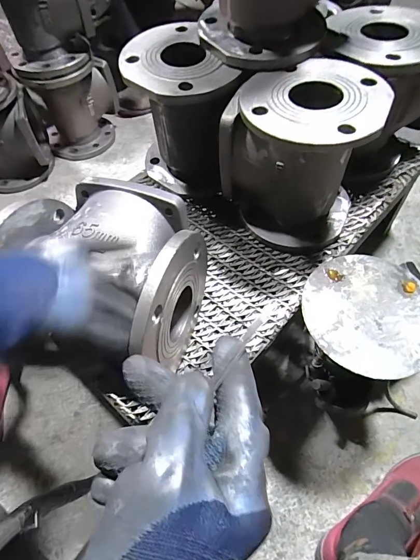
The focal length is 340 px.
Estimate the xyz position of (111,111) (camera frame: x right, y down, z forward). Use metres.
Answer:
(-0.296, -0.509, 1.021)

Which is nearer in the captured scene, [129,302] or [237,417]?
[237,417]

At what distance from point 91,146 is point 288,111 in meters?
0.76

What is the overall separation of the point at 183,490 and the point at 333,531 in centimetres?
47.2

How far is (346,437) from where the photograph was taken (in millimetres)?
567

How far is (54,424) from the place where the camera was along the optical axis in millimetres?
604

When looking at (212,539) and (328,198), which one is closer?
(212,539)

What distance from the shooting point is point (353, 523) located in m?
0.45

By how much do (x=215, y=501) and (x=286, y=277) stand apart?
0.39 m

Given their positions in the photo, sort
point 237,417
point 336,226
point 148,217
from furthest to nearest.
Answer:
point 336,226 > point 148,217 > point 237,417

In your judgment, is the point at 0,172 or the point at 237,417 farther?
the point at 0,172

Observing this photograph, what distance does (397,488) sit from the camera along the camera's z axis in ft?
1.57

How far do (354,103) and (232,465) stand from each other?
1.310 ft

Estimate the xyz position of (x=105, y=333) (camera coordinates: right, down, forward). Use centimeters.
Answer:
(-8.6, 4.4, 28.0)

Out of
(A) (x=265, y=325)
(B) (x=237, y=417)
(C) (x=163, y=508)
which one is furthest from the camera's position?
(A) (x=265, y=325)

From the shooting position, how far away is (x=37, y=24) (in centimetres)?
74.3

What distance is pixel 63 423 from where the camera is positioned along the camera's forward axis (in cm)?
60.5

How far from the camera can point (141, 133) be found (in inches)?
40.86

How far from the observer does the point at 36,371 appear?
0.65m

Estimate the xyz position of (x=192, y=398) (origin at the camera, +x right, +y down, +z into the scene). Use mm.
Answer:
(-9, 60, 171)

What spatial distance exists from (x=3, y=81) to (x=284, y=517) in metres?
1.03

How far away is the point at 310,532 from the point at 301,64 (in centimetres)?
66.2

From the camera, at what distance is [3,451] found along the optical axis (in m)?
0.58
